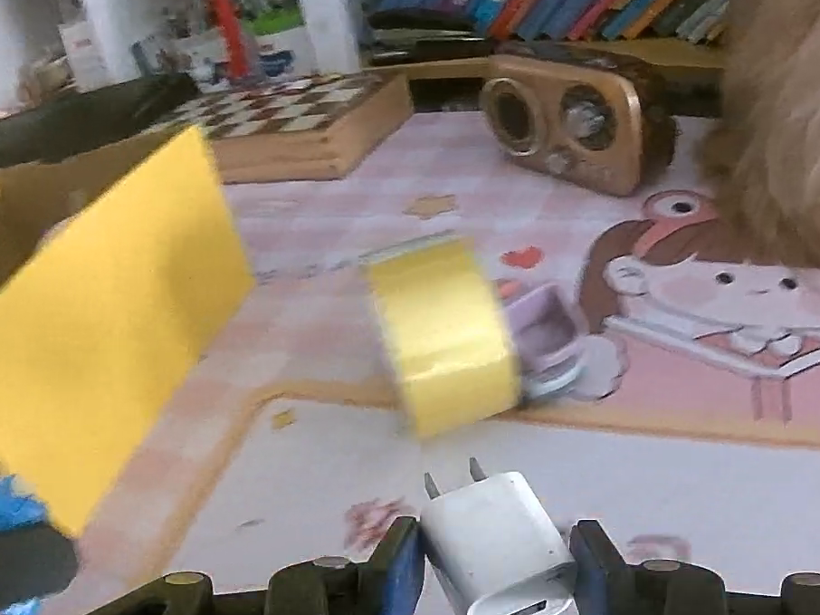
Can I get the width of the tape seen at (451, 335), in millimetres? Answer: 46 millimetres
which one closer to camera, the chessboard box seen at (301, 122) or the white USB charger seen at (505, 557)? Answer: the white USB charger
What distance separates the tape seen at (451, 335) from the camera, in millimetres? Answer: 242 millimetres
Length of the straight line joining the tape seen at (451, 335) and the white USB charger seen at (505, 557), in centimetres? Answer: 13 centimetres
